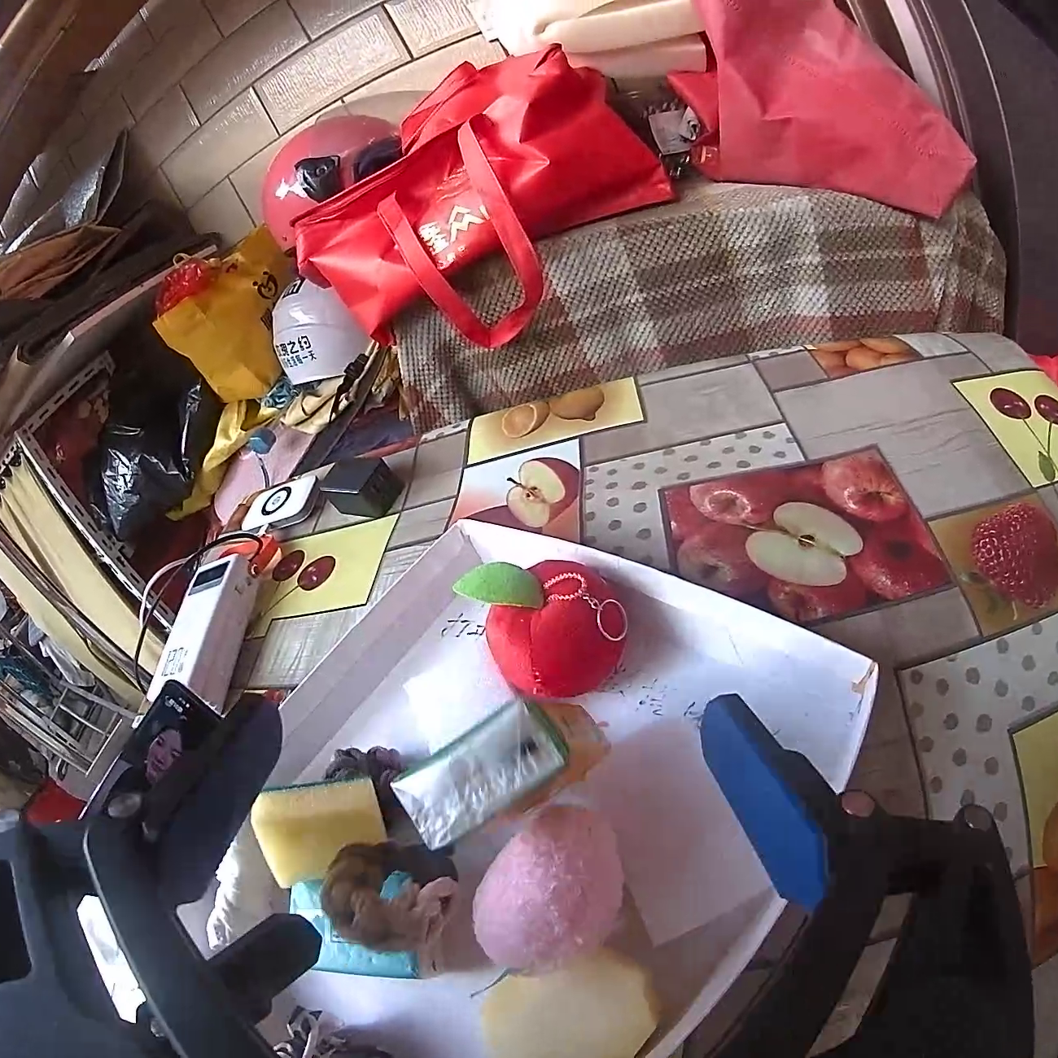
the red plush apple at (558, 626) z-depth:
0.218 meters
the red plush apple at (558, 626) est. width:
0.065 meters
farther of the red bag at (518, 148) and the white tray:
The red bag
